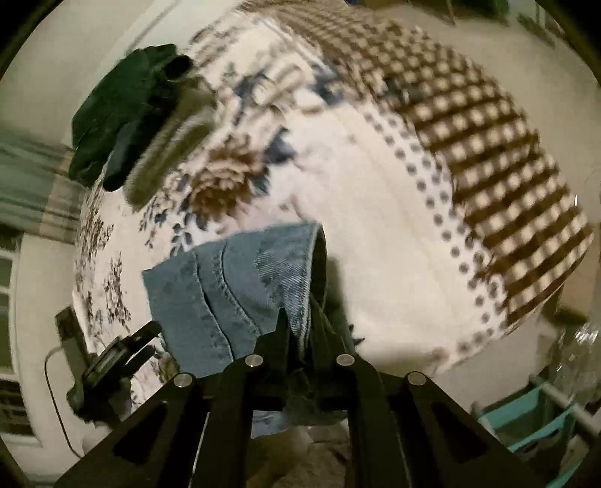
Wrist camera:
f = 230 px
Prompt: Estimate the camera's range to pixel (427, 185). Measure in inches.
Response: 7.5 inches

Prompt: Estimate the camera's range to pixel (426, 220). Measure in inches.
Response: 7.5 inches

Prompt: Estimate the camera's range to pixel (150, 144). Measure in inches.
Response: 13.4 inches

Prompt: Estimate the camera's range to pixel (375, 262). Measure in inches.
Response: 8.1 inches

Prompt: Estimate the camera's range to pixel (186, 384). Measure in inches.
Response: 2.4 inches

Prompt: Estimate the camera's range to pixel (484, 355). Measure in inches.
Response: 6.1 inches

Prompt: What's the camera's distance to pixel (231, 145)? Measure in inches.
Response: 11.9 inches

